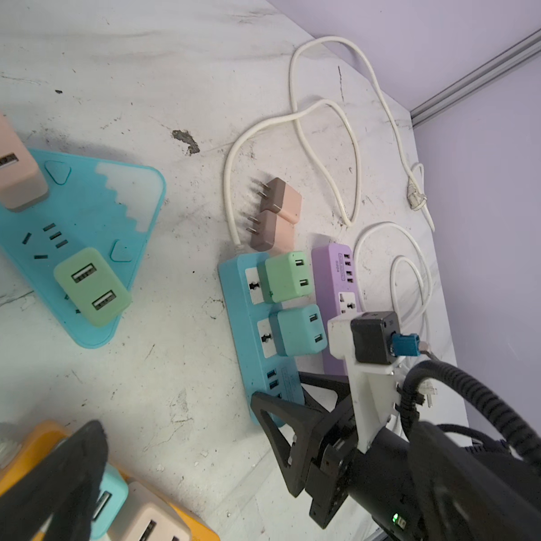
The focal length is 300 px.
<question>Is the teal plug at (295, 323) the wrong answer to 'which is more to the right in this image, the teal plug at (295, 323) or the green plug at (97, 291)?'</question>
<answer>No</answer>
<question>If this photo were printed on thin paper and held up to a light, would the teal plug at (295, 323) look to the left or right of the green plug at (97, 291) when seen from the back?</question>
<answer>Left</answer>
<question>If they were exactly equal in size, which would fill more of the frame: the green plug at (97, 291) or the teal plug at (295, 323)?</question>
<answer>The green plug</answer>
